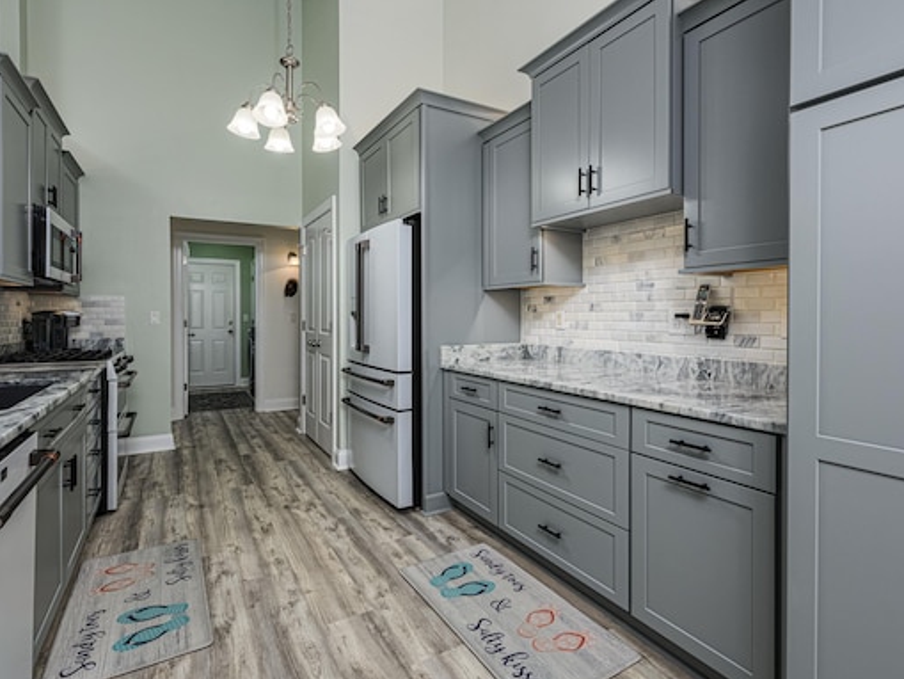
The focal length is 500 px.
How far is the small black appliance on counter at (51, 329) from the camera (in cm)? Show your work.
Edges: (22, 324), (80, 324)
Real span ≈ 40.5 cm
Span in the image = 80 - 22 = 58 px
Distance from the camera = focal length × real span / span in the image = 500 × 40.5 / 58 = 349.1 cm
